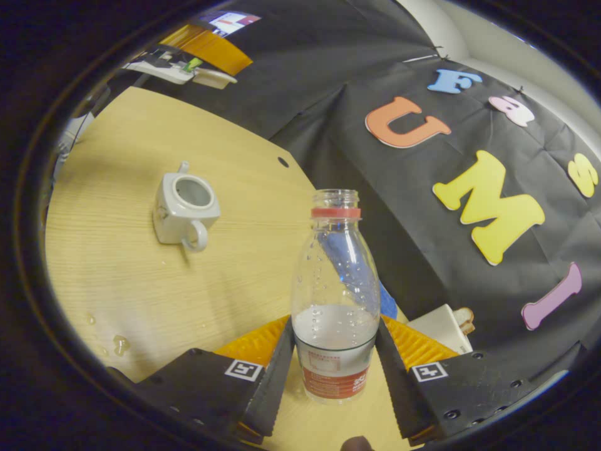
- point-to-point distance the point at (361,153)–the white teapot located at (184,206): 72.8cm
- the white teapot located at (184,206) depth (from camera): 17.8cm
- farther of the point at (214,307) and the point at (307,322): The point at (214,307)
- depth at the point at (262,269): 31.0cm
